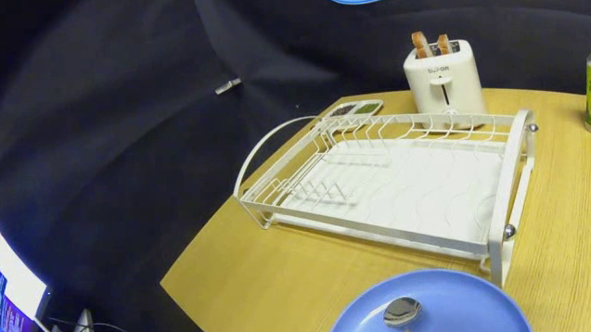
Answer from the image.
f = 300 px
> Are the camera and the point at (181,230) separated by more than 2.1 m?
No
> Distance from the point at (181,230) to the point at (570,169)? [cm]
103.3 cm
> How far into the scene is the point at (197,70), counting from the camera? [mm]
995 mm
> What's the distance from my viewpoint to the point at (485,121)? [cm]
38.0 cm
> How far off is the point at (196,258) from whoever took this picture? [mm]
584 mm
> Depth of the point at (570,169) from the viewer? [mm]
300 mm
